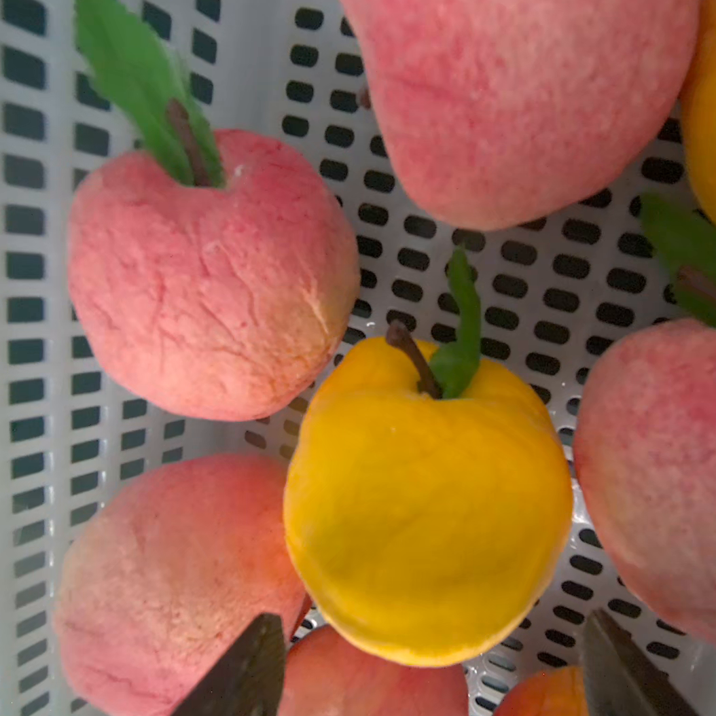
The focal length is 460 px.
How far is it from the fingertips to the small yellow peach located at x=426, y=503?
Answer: 31 mm
